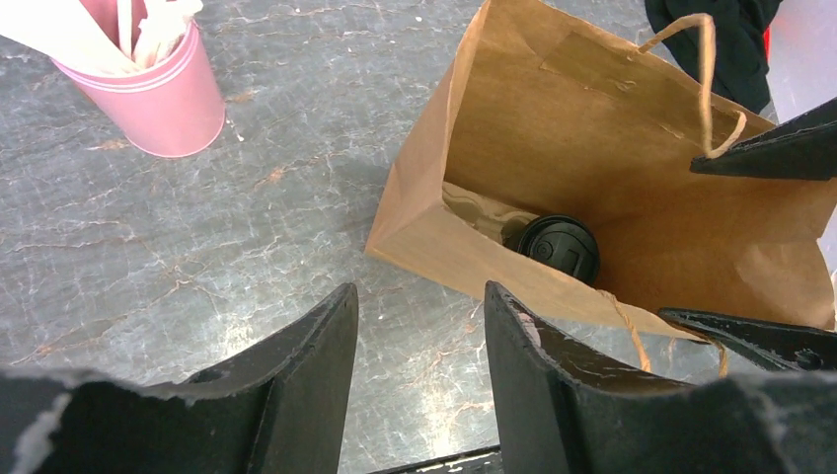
1. Exercise: find the lateral displacement from the fingertips to the paper bag at <565, 127>. In centimetres, please.
11.5 cm to the right.
2. How far is it, along the gripper's heading, from the fingertips to the paper bag at <565, 127> (centimetres)?
Approximately 20.4 cm.
